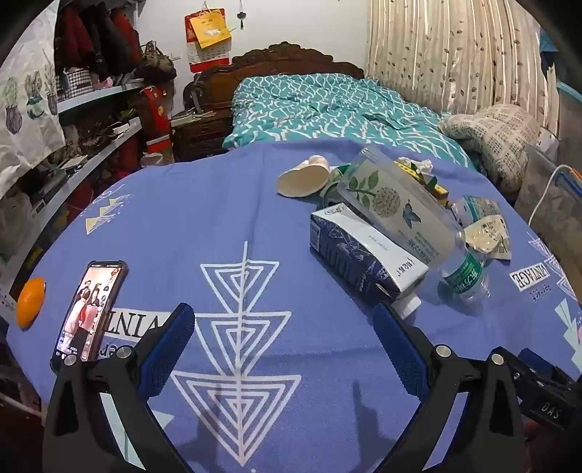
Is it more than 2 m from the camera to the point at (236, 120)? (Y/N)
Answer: N.
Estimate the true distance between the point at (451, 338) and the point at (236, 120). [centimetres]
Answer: My estimate is 129.2 cm.
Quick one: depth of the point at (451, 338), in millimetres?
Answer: Its depth is about 160 mm.
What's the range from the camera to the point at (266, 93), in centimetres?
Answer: Roughly 148.7 cm from the viewpoint.
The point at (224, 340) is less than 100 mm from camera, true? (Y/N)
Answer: N.
